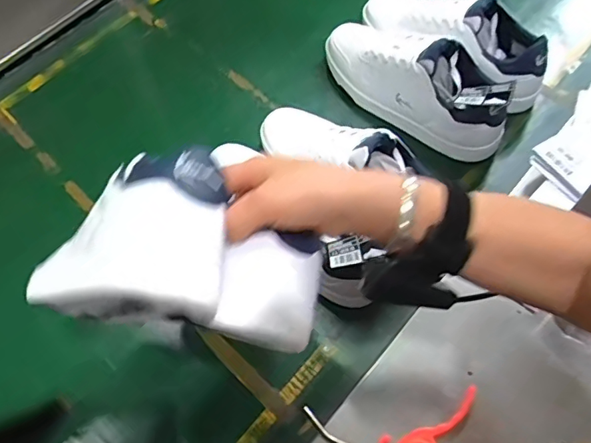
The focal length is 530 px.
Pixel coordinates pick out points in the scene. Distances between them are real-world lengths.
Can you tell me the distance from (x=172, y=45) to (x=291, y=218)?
0.648m

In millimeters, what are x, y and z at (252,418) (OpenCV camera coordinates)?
(-48, 219, 587)

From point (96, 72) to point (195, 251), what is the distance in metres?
0.643

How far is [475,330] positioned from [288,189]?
0.372m

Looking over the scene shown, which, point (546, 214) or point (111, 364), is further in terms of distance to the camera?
point (111, 364)

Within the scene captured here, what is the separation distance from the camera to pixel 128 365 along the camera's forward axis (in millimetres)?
623

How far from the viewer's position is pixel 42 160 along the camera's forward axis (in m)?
0.770

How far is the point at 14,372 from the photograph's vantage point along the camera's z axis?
0.631 m

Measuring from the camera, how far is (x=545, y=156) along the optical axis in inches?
25.55

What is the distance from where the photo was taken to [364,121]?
80.8 centimetres

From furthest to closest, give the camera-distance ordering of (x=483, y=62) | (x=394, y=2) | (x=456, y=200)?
1. (x=394, y=2)
2. (x=483, y=62)
3. (x=456, y=200)

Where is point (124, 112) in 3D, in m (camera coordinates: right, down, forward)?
(-0.266, -0.169, 0.821)

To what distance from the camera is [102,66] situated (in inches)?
34.08

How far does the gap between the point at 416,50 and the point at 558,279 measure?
416 millimetres

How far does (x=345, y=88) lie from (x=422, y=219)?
475 millimetres

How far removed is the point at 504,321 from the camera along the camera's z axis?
0.584m

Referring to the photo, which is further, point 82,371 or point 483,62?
point 483,62

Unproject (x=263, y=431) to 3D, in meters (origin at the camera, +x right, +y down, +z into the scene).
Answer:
(-0.035, 0.229, 0.577)

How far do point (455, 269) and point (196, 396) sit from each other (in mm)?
360

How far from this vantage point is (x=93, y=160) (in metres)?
0.773

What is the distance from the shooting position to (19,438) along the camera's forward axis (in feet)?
1.458

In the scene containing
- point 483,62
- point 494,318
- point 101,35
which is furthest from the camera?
point 101,35

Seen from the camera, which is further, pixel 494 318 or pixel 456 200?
pixel 494 318
